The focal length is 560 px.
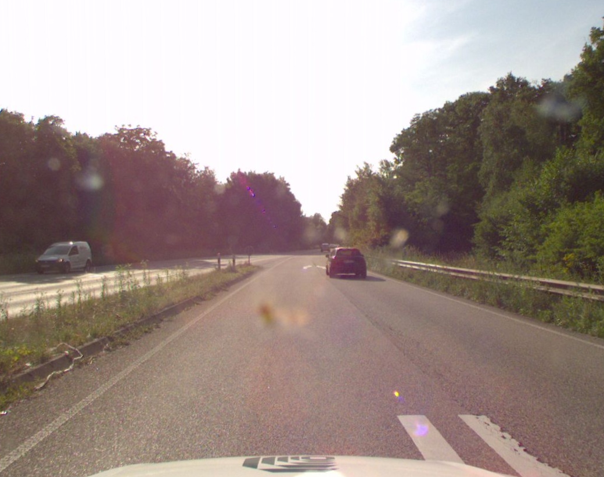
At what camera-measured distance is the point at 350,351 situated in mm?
8275

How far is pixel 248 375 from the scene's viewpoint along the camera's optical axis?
22.1ft

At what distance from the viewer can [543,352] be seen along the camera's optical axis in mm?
8347

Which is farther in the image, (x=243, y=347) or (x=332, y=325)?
(x=332, y=325)

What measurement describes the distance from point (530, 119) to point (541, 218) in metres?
26.2

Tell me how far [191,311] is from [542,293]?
26.2 ft

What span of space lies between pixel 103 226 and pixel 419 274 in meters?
43.5

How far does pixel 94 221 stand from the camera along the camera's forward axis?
55072 millimetres

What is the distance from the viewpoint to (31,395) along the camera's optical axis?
5.62 metres

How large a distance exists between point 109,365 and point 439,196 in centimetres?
7037

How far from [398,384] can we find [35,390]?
393 cm

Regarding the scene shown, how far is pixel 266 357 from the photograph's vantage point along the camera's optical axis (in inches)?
307

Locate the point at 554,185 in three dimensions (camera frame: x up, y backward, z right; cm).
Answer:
(269, -2981, 1306)

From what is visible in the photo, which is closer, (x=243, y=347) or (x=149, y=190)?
(x=243, y=347)

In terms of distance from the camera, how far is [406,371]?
696 centimetres

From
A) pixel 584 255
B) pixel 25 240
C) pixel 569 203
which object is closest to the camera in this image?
pixel 584 255

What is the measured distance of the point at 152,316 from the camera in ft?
36.9

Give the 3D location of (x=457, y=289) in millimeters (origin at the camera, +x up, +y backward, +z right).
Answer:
(-1552, -17552, 4742)

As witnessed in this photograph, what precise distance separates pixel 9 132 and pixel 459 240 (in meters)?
49.3

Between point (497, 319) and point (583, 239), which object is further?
point (583, 239)

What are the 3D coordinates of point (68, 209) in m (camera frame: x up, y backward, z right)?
(2.31, -44.65, -18.85)

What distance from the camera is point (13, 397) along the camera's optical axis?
17.8 feet

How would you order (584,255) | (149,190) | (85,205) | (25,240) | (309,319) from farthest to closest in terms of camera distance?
(149,190), (85,205), (25,240), (584,255), (309,319)
